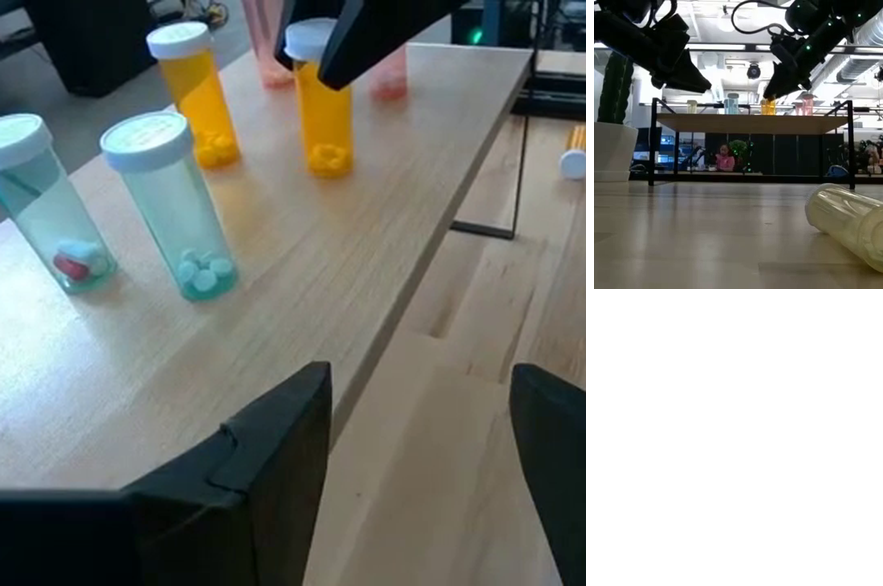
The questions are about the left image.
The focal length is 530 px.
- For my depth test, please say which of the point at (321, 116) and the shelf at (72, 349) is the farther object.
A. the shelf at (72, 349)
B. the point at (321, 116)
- B
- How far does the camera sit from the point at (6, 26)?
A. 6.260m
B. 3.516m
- B
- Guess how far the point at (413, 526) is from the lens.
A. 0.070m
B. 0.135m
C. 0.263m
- C
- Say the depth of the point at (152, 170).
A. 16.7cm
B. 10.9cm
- A
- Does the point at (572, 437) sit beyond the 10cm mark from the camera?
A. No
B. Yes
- A
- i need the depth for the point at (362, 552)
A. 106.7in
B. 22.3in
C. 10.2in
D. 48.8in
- C
